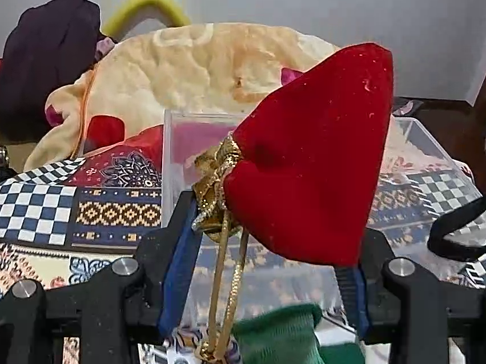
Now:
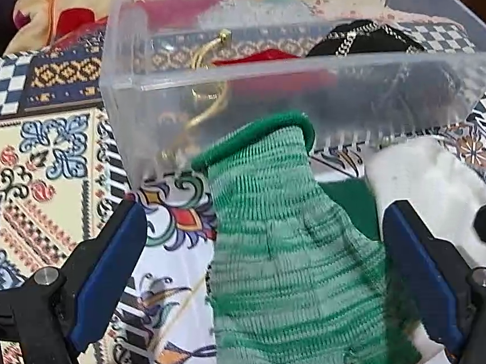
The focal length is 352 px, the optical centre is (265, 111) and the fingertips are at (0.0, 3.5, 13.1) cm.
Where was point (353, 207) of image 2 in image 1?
out of view
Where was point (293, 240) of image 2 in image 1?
out of view
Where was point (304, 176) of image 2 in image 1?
[311, 352]
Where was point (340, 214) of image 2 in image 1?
out of view
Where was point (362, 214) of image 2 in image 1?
out of view
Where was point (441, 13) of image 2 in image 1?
[448, 157]
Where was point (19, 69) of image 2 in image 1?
[64, 200]
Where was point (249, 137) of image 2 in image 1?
[271, 319]
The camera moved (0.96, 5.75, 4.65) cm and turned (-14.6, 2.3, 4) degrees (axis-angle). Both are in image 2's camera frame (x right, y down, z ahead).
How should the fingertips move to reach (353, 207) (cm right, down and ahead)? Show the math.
In image 1: out of view, so can't triangulate
Depth ≈ 15.0 cm
Right of the camera ≈ 3.9 cm
Down from the camera ≈ 4.3 cm
Offset = (right, down, depth) - fingertips = (3.9, 4.3, 15.0) - (0.0, 3.5, 13.1) = (3.9, 0.8, 1.9) cm
Between the fingers? no
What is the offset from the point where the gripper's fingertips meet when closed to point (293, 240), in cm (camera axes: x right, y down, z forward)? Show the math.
In image 1: out of view, so can't triangulate
Depth ≈ 11.4 cm
Right of the camera ≈ 1.0 cm
Down from the camera ≈ 4.4 cm
Offset = (right, down, depth) - fingertips = (1.0, 4.4, 11.4) - (0.0, 3.5, 13.1) = (1.0, 0.9, -1.7) cm
Between the fingers? yes
